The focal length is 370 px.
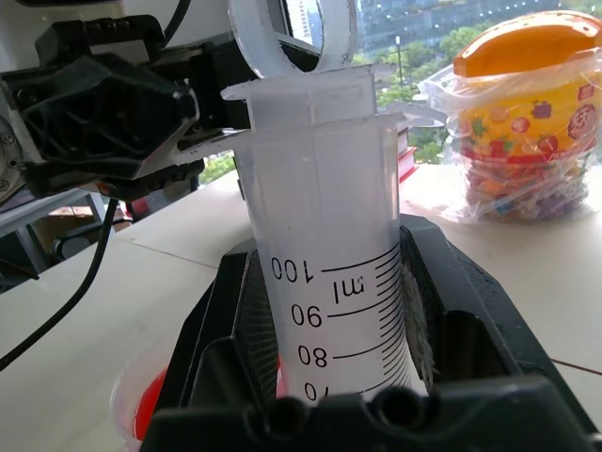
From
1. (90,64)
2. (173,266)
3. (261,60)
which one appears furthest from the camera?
(173,266)

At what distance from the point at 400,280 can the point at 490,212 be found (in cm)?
35.8

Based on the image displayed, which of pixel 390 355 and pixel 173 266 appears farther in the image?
pixel 173 266

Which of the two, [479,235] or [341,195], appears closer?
[341,195]

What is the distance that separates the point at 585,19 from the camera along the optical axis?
0.993 ft

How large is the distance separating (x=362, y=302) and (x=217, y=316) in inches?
1.17

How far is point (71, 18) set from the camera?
128 mm

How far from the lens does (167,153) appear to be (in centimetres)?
11.8

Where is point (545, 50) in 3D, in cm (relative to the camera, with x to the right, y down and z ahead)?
(20.2, -14.1, 29.9)

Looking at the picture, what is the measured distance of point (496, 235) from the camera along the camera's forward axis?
40.1 cm

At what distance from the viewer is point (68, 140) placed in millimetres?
105

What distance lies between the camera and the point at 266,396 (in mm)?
73

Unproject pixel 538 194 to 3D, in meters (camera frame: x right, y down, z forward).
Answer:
(0.241, -0.030, 0.366)

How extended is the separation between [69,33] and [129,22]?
0.024 metres

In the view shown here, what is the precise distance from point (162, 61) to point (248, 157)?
97 millimetres

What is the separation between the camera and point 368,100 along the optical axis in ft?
0.233

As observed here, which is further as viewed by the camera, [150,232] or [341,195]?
[150,232]

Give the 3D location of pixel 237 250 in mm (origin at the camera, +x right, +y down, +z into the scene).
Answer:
(-14, 6, 89)

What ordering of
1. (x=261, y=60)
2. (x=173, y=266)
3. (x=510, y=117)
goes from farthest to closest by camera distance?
1. (x=173, y=266)
2. (x=510, y=117)
3. (x=261, y=60)

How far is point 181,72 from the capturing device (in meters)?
0.150

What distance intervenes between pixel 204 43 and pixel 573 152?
34.3 centimetres

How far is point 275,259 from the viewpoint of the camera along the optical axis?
7.9cm

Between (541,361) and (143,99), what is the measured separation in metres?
0.105
